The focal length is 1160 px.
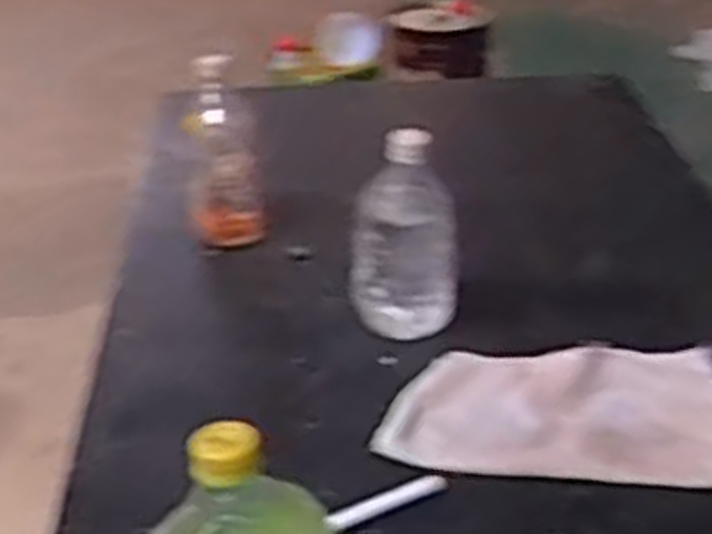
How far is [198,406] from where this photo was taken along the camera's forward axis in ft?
3.148

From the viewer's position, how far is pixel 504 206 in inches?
55.26

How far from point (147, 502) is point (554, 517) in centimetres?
30.8

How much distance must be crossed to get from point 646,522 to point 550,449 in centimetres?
10.8

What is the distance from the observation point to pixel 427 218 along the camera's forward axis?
1.078m

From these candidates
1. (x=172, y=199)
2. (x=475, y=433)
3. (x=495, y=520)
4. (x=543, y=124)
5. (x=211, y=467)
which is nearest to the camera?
(x=211, y=467)

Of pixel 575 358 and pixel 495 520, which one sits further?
pixel 575 358

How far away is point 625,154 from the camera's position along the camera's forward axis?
5.212ft

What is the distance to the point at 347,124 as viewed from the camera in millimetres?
1597

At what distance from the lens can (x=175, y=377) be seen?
1014mm

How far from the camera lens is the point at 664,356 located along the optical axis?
39.70 inches

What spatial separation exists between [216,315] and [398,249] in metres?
0.209

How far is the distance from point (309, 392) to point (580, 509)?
0.264 metres

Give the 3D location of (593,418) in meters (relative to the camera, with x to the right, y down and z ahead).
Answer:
(0.201, 0.128, 0.971)

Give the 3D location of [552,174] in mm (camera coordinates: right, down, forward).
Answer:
(259, -122, 1513)

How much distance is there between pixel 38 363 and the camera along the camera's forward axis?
2668mm

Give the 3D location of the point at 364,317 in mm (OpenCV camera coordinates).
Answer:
(9, 48, 1117)

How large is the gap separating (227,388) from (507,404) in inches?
9.44

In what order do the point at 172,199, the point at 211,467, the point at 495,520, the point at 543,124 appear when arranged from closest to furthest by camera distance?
the point at 211,467 → the point at 495,520 → the point at 172,199 → the point at 543,124

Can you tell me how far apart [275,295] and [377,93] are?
522mm

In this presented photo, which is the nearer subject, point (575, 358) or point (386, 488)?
point (386, 488)

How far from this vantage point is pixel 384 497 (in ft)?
2.927
